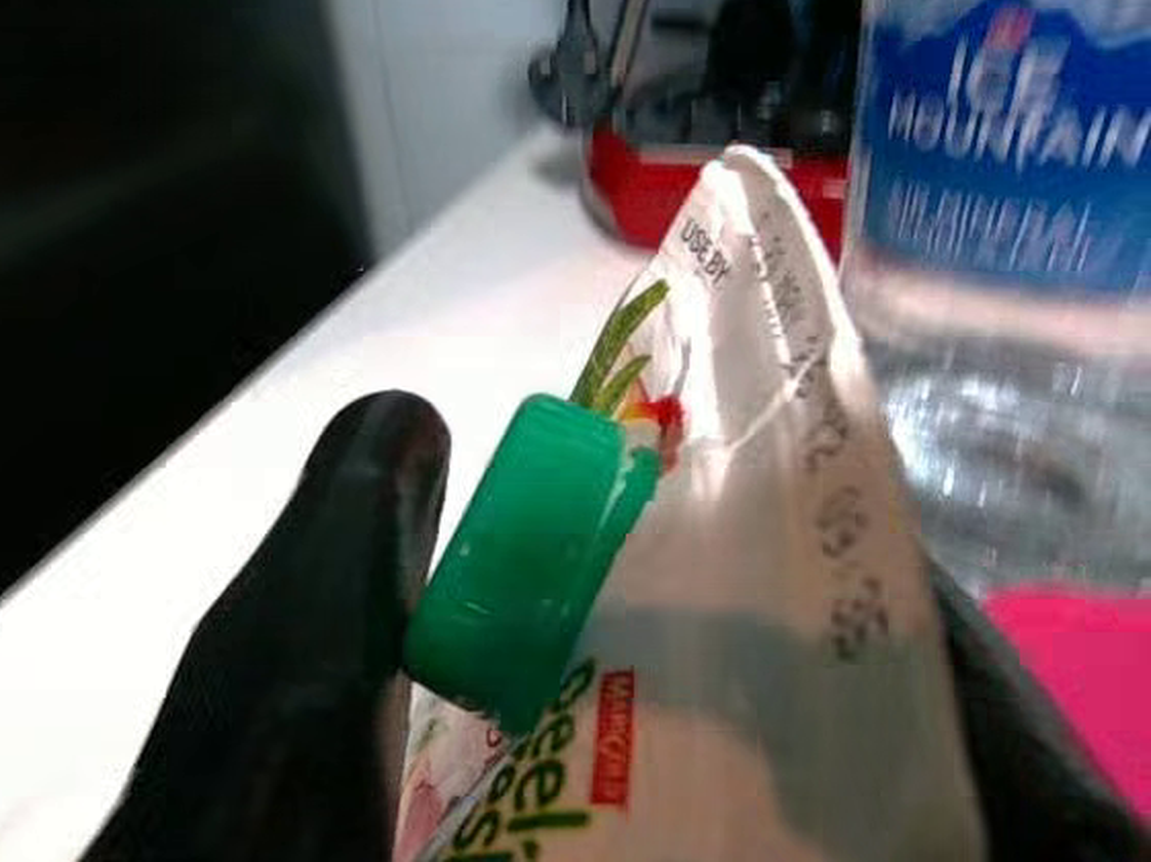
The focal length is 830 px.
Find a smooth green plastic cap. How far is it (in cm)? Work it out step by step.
Position in the image: (524, 567)
Edge pixels: (460, 706), (599, 413)
Span in the image = √((599 − 460)² + (706 − 413)²) = 324 px
True span ≈ 3.2 cm
Depth = focal length × true span ÷ span in the image = 830 × 3.2 ÷ 324 = 8.2 cm
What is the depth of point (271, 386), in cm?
30.0
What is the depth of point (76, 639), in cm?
19.7
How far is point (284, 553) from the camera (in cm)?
7.0
